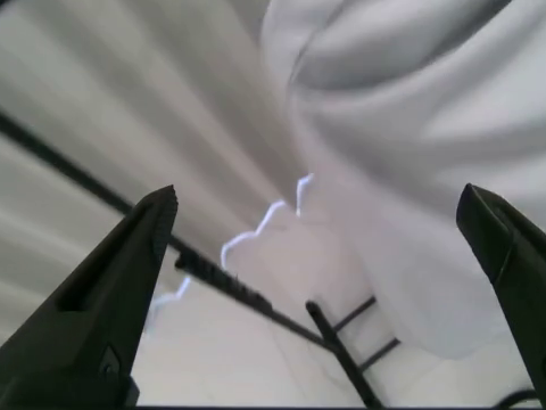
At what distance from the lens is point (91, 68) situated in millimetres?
925

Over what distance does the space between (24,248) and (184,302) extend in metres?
0.608

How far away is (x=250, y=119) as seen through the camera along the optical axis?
120.5cm

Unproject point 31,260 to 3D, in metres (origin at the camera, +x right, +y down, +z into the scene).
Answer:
(-0.761, 0.174, 1.173)

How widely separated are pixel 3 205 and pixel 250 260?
32.46 inches

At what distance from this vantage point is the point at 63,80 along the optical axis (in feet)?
3.007

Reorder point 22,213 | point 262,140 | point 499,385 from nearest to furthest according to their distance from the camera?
point 499,385 < point 22,213 < point 262,140

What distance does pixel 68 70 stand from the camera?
0.906m

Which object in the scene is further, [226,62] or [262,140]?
[262,140]

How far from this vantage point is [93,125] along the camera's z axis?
1023 millimetres

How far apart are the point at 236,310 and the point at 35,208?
73.6 cm

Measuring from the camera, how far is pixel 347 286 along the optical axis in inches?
48.44

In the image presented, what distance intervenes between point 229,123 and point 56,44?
0.494 meters

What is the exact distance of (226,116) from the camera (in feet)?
3.805

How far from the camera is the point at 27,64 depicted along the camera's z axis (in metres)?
0.864

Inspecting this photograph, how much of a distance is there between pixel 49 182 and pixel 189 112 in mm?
440

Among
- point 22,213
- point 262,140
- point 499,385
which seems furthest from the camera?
point 262,140

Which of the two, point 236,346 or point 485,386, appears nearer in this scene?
point 485,386

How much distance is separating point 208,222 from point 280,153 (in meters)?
0.386

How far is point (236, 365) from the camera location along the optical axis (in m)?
1.270

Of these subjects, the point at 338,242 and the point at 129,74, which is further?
the point at 338,242

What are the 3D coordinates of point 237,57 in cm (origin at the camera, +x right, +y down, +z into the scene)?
(-10.2, -42.3, 105.6)

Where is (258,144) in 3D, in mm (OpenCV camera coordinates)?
(-49, -211, 1279)
